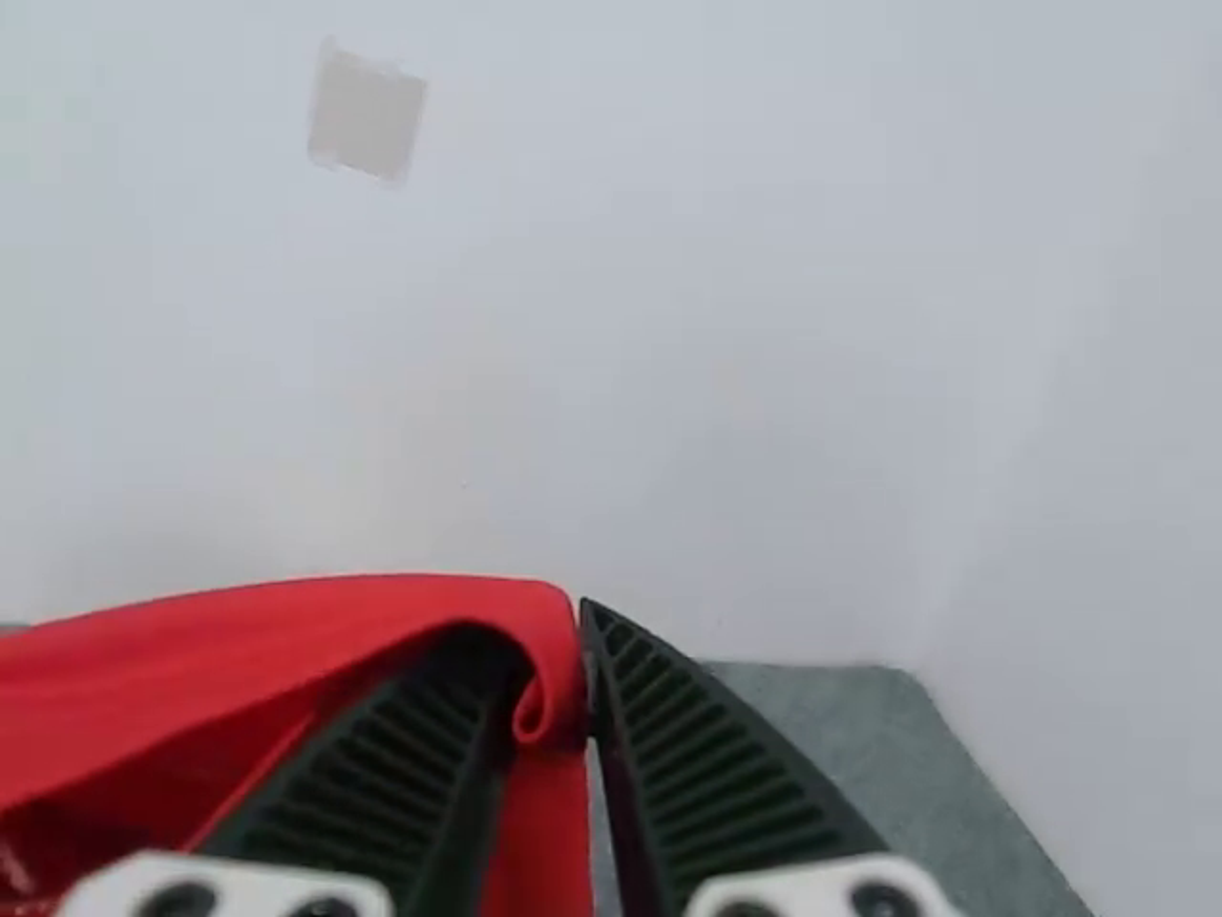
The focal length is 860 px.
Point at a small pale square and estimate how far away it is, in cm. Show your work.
Pixel: (367, 109)
Endpoints: (349, 168), (376, 62)
Size in pixels = √((376 − 349)² + (168 − 62)²) = 109 px
Real size ≈ 6.0 cm
Distance = focal length × real size ÷ size in pixels = 860 × 6.0 ÷ 109 = 47.3 cm
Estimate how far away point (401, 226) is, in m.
0.528
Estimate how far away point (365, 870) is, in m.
0.080
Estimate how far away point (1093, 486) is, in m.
0.612
